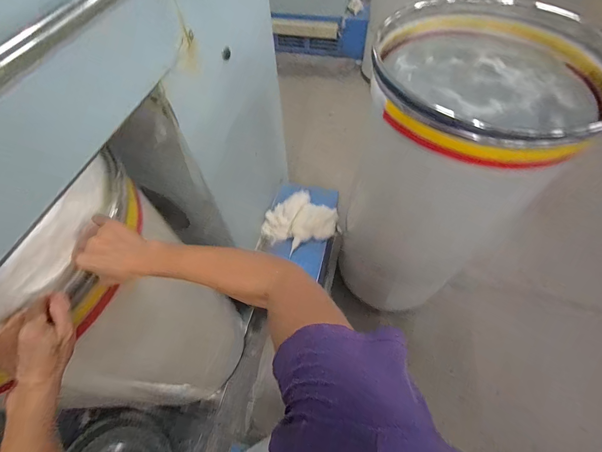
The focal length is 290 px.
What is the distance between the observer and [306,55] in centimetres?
254.2

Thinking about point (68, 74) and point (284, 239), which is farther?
point (284, 239)

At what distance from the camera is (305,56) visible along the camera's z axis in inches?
100.10

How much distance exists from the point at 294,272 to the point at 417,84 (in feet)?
2.024

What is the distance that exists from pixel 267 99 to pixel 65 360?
89.4 cm

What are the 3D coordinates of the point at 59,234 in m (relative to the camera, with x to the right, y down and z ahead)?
(-0.328, 0.011, 0.398)

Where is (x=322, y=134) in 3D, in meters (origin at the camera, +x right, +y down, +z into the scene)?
(0.155, -0.656, 2.106)

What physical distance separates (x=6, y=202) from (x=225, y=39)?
0.554m

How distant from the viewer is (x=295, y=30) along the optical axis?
243.0 centimetres

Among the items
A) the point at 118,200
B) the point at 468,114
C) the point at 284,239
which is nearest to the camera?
the point at 118,200

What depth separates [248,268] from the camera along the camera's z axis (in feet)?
1.227

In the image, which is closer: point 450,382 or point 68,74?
point 68,74

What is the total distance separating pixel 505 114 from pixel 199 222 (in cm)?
79.3

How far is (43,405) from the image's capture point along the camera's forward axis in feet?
1.124

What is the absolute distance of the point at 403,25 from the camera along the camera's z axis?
734mm

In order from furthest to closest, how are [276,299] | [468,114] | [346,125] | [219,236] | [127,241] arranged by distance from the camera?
[346,125]
[219,236]
[468,114]
[127,241]
[276,299]

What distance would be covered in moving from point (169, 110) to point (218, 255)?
0.366 meters

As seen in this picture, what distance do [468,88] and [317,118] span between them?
5.409ft

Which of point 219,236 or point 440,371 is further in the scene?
point 440,371

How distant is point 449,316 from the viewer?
1336mm

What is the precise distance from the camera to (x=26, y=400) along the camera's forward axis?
335mm

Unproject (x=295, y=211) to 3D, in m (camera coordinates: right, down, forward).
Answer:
(-0.024, -0.062, 1.240)

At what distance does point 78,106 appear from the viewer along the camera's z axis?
1.460 ft
